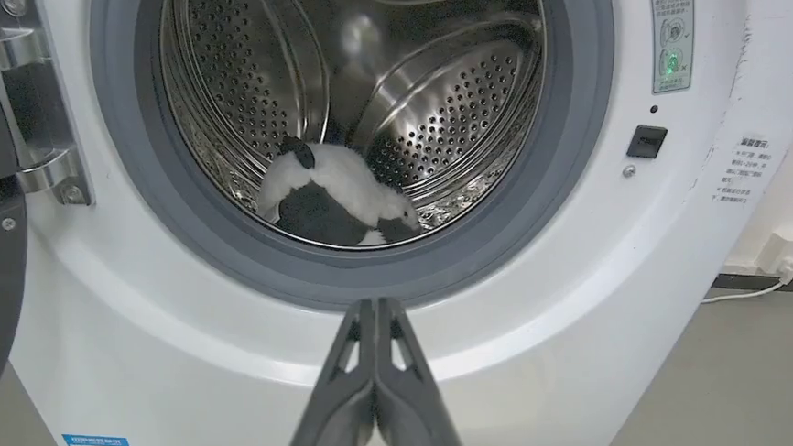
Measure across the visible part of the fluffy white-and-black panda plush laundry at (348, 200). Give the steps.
Physical size ≈ 19.7 cm
Opposite edges: (265, 175), (418, 221)
Size in the image = sqrt((418 - 265)^2 + (221 - 175)^2) = 160 px
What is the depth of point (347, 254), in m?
0.444
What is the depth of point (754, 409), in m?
0.749
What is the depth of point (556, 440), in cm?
48.0
